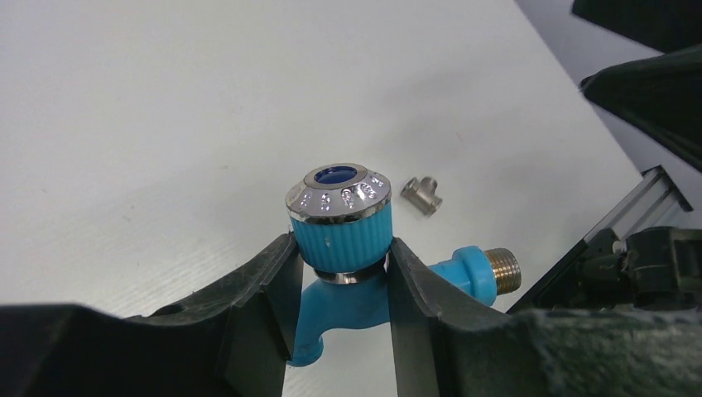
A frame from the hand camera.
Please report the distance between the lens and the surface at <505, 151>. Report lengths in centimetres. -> about 50.6 cm
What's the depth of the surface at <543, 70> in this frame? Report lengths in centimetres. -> about 59.7 cm
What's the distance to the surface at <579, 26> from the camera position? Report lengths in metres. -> about 0.608 m
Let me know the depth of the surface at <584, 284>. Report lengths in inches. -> about 18.0 in
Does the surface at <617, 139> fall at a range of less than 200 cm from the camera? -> yes
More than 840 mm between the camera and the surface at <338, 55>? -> no
